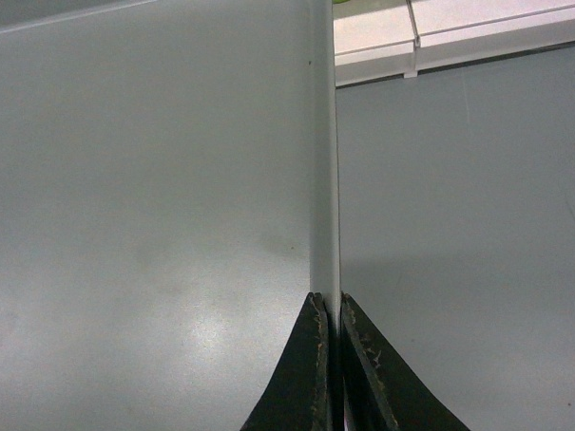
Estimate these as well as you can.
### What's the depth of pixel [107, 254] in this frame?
about 125 mm

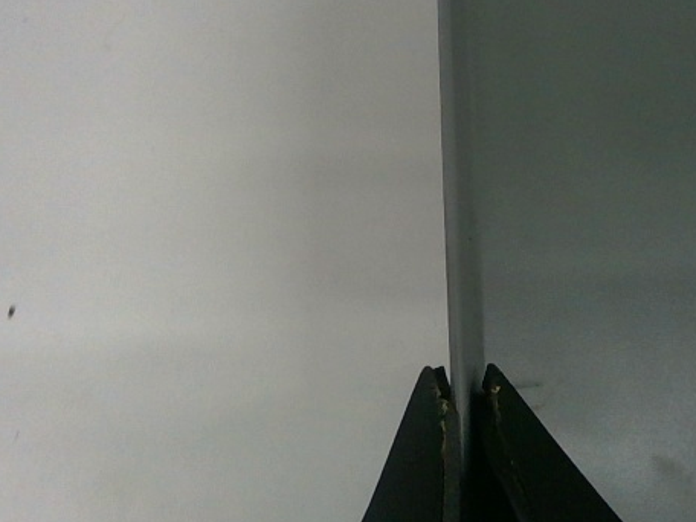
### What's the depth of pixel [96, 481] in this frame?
about 200 mm

